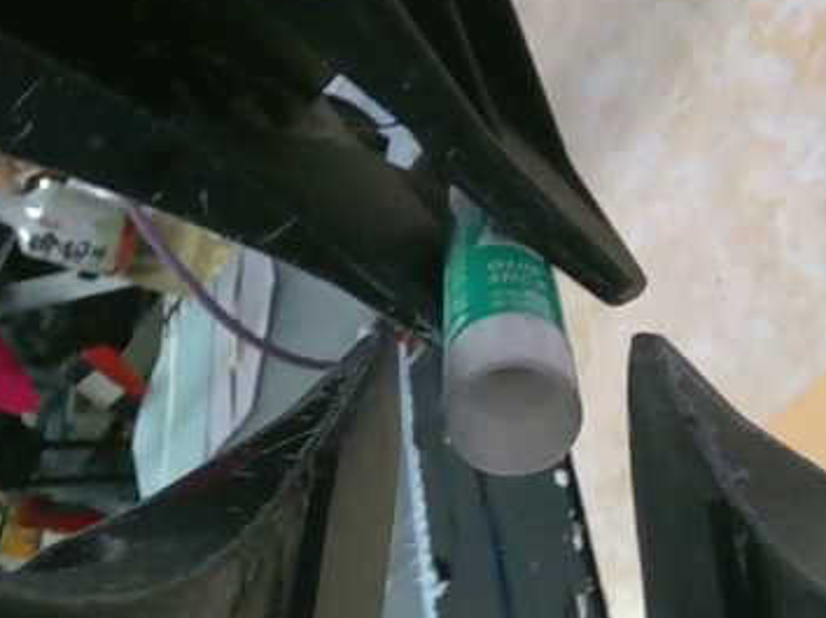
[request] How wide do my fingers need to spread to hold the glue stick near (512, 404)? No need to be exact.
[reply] about 17mm
